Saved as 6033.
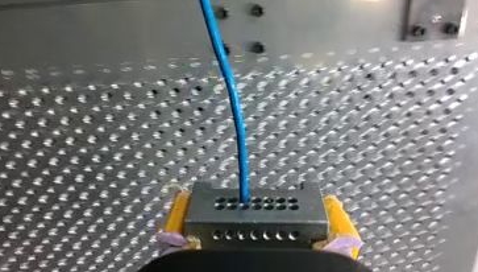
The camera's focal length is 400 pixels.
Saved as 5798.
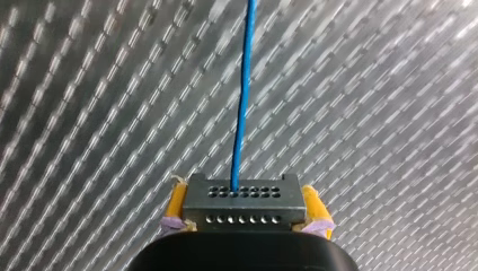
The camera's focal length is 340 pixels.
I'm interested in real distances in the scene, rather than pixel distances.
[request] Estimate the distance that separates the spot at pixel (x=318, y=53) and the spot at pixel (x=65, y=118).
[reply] approx 16.8 centimetres
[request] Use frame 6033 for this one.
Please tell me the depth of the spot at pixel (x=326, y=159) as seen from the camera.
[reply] Estimated at 40.0 centimetres.
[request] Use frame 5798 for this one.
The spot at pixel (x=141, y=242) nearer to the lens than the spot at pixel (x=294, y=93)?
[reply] no
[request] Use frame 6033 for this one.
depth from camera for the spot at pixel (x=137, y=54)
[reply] Roughly 34.8 centimetres.
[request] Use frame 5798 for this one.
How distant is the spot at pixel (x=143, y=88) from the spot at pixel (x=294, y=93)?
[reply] Close to 9.7 centimetres.
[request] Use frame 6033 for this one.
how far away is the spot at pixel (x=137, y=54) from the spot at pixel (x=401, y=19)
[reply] It comes to 23.1 centimetres.
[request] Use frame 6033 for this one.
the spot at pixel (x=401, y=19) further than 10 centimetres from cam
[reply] yes
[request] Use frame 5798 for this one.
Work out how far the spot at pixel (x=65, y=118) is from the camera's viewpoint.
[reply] About 22.3 centimetres.
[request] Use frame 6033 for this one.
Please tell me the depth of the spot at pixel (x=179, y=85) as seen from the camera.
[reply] Approximately 36.1 centimetres.
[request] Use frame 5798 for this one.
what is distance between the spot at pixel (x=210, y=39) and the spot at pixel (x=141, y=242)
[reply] The distance is about 19.4 centimetres.
